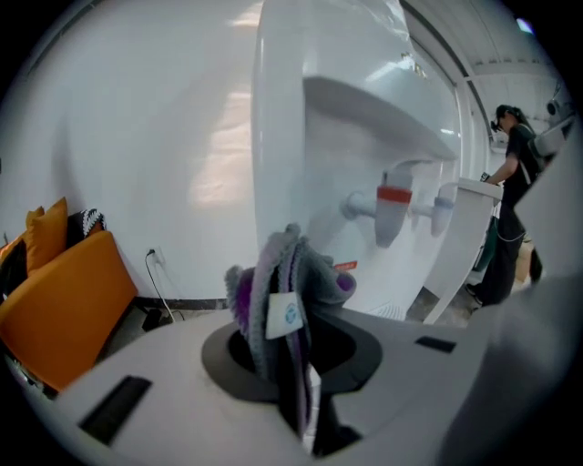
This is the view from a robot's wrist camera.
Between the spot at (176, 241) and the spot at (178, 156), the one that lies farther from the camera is the spot at (176, 241).
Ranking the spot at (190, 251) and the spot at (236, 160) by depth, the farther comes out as the spot at (190, 251).
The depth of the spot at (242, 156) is 16.4 inches.
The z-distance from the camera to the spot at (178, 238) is 18.6 inches.
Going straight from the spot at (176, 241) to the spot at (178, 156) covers 13.3 inches.
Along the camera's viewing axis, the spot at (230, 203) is 18.2 inches out.
